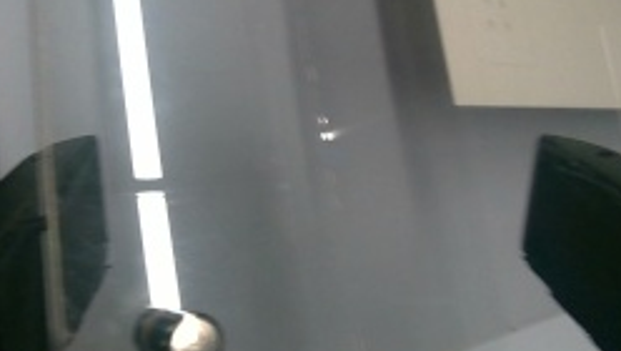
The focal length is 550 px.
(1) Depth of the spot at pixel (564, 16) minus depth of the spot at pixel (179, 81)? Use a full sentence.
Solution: Behind the spot at pixel (179, 81), at a greater camera distance, sits the spot at pixel (564, 16), by 7.0 cm.
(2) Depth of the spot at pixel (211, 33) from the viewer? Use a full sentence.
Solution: The spot at pixel (211, 33) lies at roughly 13.9 cm from the camera.
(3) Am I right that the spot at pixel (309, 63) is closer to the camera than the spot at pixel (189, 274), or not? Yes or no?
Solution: no
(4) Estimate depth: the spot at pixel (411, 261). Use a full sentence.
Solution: The distance between the lens and the spot at pixel (411, 261) is 16.0 cm.
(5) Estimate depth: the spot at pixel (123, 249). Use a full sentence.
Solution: The distance from the camera to the spot at pixel (123, 249) is 10.9 cm.
